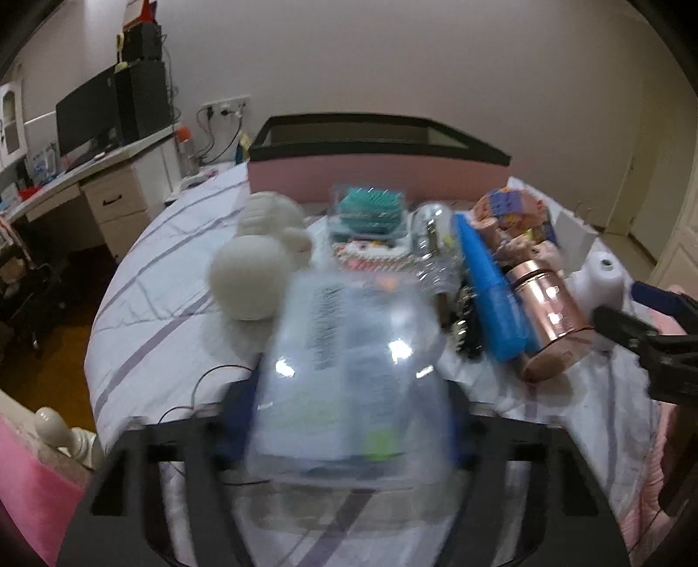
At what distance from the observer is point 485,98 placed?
110.3cm

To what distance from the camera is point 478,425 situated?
6.8cm

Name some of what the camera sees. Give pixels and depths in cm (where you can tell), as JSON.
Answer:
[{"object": "round bed", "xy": [144, 305], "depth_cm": 13.8}, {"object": "clear floss pack", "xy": [349, 371]}, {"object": "white ball", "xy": [249, 284], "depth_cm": 11.5}, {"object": "pink bin", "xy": [375, 179], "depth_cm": 23.5}]

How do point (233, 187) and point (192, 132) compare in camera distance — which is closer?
point (233, 187)

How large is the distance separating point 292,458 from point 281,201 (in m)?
0.118

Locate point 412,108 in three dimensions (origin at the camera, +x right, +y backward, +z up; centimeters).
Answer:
(36.5, -115.1, 93.4)

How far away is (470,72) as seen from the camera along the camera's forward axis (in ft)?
3.267

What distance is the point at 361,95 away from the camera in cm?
108.2

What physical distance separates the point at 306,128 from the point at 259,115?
97.8 centimetres

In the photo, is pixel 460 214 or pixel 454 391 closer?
pixel 454 391

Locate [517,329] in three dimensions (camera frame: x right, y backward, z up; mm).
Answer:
(75, -97, -18)

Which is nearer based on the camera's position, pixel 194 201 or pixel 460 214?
pixel 460 214

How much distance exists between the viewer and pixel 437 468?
0.198 ft

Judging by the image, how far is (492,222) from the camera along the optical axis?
0.489 ft

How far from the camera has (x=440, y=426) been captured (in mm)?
69

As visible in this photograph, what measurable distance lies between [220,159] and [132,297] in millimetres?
1328

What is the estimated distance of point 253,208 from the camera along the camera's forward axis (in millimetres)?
132

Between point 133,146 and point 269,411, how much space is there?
106.3 cm
